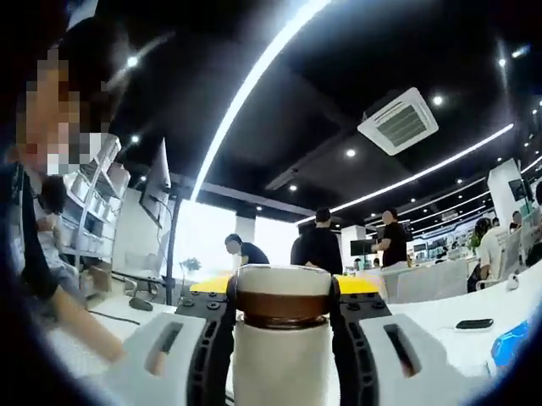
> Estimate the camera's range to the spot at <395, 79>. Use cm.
148.3 cm
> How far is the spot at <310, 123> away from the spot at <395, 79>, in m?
1.360 m
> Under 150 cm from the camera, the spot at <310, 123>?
No
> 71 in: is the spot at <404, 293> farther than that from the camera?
No
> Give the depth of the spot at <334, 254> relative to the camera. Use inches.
69.2 in
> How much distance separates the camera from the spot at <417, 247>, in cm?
426.0 cm
